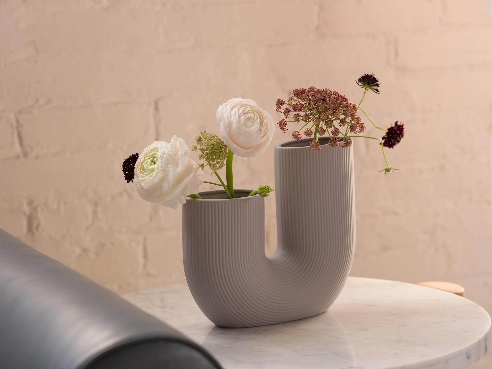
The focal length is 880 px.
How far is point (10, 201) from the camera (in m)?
1.475
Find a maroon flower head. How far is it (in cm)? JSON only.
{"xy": [318, 111], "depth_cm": 108.2}
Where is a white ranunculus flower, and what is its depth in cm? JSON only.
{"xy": [166, 173], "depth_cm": 100.1}
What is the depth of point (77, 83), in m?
1.508
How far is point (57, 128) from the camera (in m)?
1.501
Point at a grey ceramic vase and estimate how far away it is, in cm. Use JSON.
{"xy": [299, 241], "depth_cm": 113.0}
